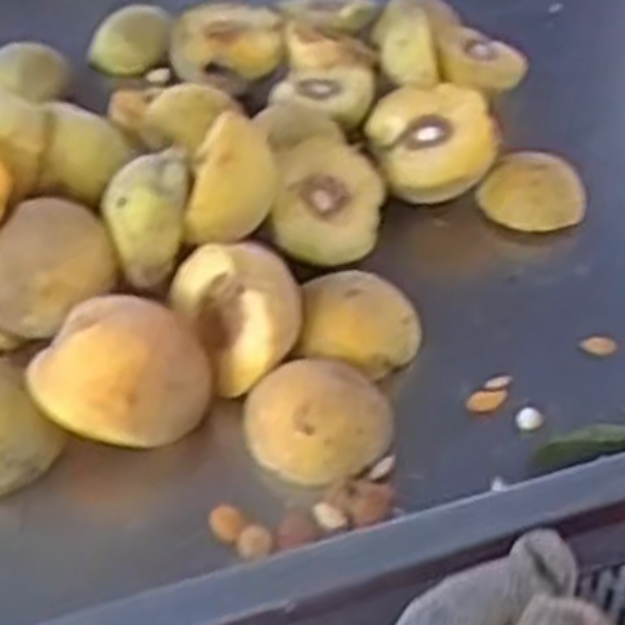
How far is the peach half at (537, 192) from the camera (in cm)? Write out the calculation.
Endpoints: (474, 192), (586, 192)
Real size ≈ 6.5 cm
Size in the image = 586 - 474 = 112 px
Focal length ≈ 1150 px
Distance = focal length * real size / size in the image = 1150 * 6.5 / 112 = 66.7 cm
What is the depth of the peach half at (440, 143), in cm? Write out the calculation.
Endpoints: (363, 132), (499, 133)
Real size ≈ 8.0 cm
Size in the image = sqrt((499 - 363)^2 + (133 - 132)^2) = 136 px
Distance = focal length * real size / size in the image = 1150 * 8.0 / 136 = 67.6 cm
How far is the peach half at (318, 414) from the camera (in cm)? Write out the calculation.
Endpoints: (243, 422), (393, 422)
Real size ≈ 6.7 cm
Size in the image = 393 - 243 = 150 px
Distance = focal length * real size / size in the image = 1150 * 6.7 / 150 = 51.4 cm
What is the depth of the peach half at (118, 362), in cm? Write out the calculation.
Endpoints: (25, 371), (212, 371)
Real size ≈ 8.2 cm
Size in the image = 212 - 25 = 187 px
Distance = focal length * real size / size in the image = 1150 * 8.2 / 187 = 50.4 cm
